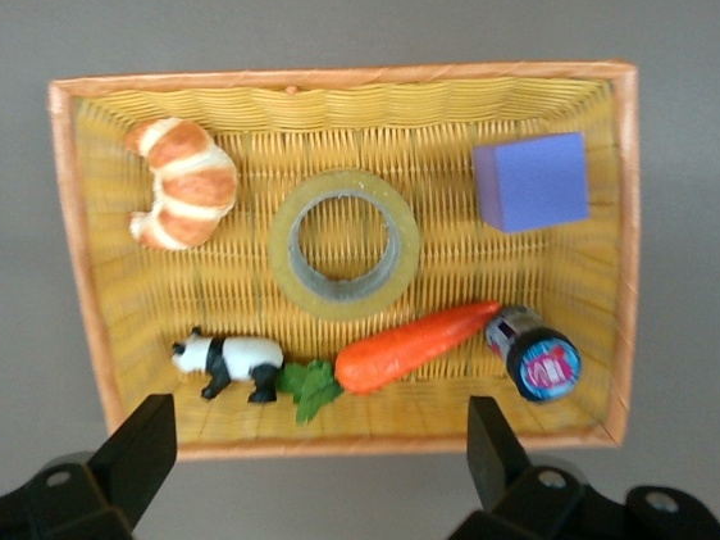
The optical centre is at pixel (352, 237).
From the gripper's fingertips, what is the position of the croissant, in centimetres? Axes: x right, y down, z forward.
(-10.2, -10.9, 18.5)
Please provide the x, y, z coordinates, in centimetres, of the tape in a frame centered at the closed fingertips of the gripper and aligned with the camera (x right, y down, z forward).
(-0.5, -1.6, 20.6)
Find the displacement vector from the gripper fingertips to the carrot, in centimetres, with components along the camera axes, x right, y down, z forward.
(3.1, 3.4, 22.9)
